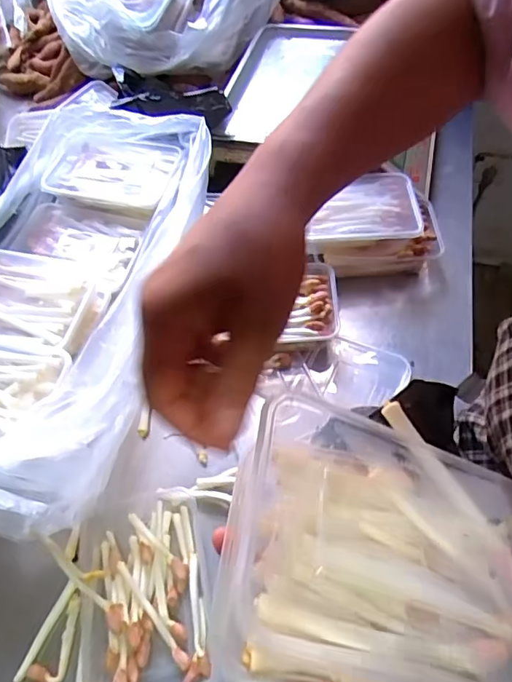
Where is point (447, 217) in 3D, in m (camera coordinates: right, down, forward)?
(0.266, -0.172, 0.701)

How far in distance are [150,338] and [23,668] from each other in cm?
41.7

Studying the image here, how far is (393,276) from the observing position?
0.686 meters

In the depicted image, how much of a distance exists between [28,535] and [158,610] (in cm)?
13.6

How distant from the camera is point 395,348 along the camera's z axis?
630 mm

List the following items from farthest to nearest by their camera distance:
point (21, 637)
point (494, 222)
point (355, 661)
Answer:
1. point (494, 222)
2. point (21, 637)
3. point (355, 661)

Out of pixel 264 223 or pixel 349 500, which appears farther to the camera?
pixel 349 500

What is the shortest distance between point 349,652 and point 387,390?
15.72 inches

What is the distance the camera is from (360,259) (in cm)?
66.2

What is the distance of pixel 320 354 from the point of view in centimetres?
63.5

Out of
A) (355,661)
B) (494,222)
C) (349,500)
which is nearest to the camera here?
(355,661)

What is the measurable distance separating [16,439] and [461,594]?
0.341 m

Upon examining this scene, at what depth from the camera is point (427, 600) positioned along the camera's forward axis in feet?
0.837

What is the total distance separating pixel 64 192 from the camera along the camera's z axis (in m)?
0.630

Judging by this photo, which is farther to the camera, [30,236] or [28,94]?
[28,94]

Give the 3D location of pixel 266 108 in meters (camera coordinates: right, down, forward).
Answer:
(0.019, -0.405, 0.854)

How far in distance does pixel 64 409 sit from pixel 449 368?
45.3 centimetres

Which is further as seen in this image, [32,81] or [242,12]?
[32,81]

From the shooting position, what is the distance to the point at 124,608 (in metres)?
0.472

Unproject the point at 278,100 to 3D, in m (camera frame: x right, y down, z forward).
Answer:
(0.039, -0.417, 0.850)

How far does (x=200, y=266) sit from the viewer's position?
211 mm

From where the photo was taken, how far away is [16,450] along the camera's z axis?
1.399ft
